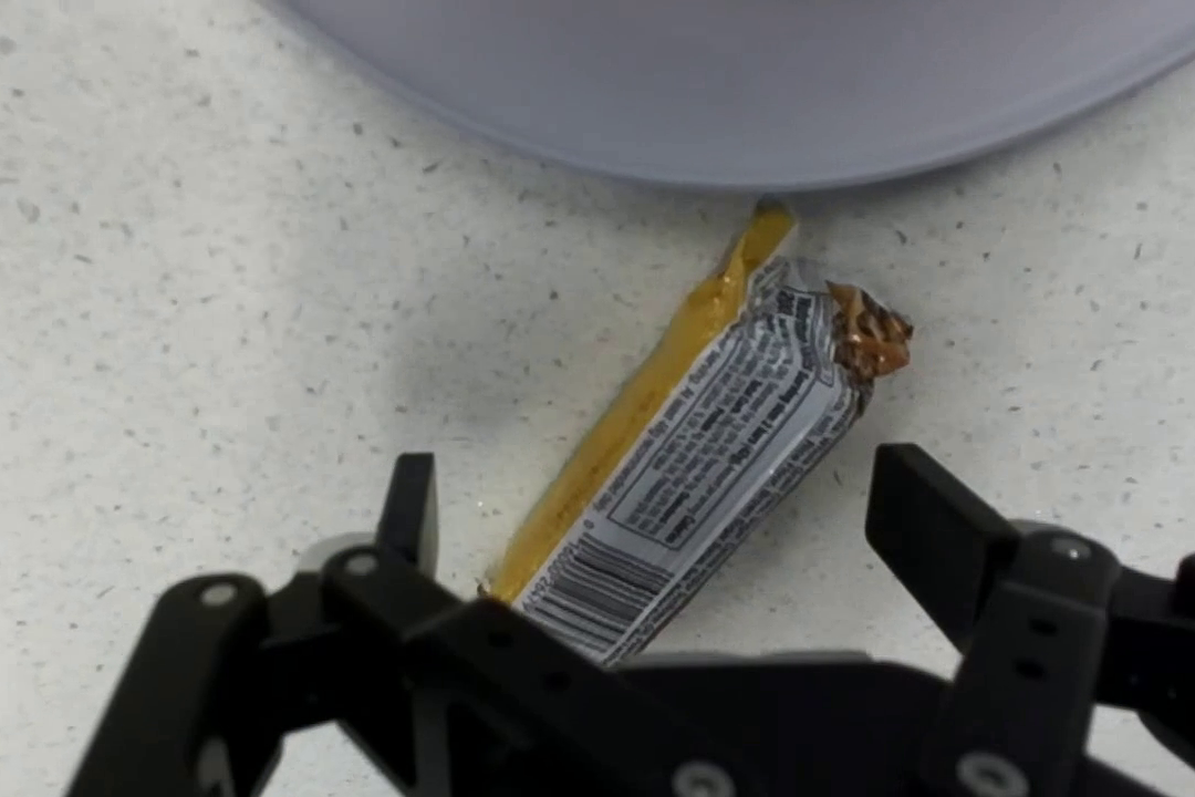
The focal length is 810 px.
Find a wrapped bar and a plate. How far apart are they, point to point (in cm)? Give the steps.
Wrapped bar: at (699, 443), depth: about 16.9 cm
Plate: at (728, 99), depth: about 15.0 cm
Offset in the image plane: about 6.5 cm
Depth offset = 16.9 - 15.0 = 1.9 cm
Straight-line distance = sqrt(offset in the image plane^2 + depth offset^2) = sqrt(6.5^2 + 1.9^2) = 6.8 cm
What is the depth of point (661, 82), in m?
0.148
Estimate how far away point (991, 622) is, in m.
0.095
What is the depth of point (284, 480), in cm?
19.8
